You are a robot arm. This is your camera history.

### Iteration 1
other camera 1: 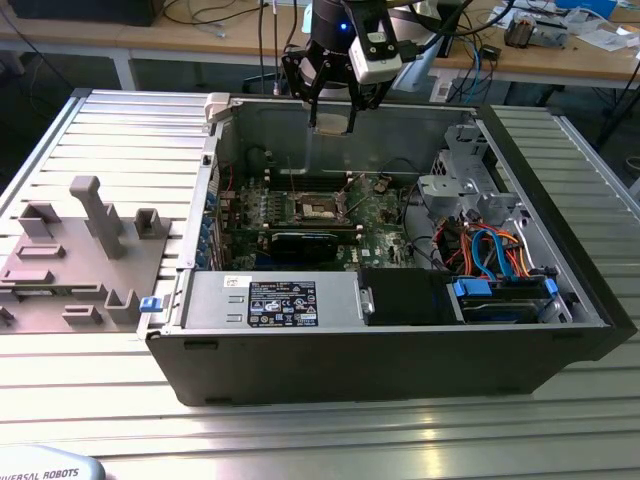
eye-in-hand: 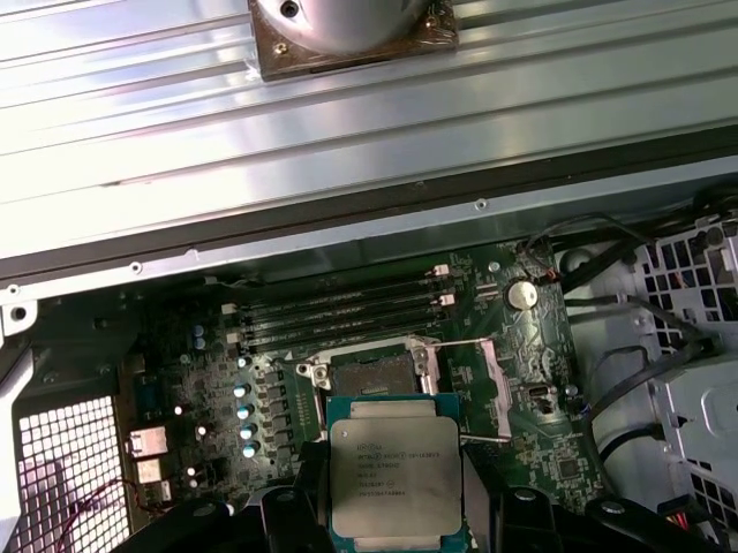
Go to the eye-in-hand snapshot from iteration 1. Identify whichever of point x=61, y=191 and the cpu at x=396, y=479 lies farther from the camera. point x=61, y=191

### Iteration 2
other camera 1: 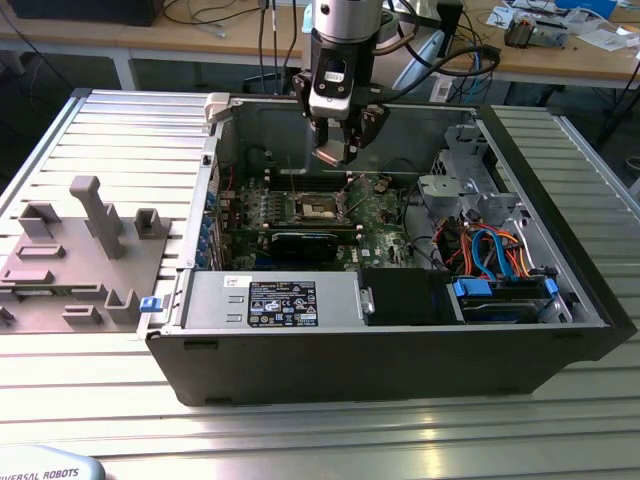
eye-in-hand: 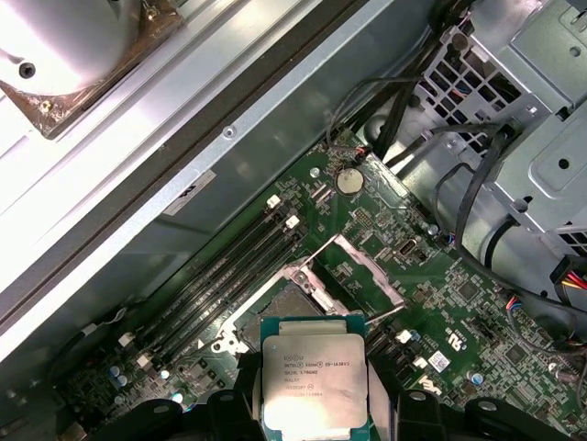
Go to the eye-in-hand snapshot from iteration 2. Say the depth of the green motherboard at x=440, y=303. 275 mm
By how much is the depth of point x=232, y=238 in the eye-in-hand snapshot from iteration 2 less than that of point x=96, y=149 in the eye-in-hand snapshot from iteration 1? 67 mm
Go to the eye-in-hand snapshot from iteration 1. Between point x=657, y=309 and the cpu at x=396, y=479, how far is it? 249 mm
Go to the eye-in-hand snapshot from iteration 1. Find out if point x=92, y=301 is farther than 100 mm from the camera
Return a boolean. true
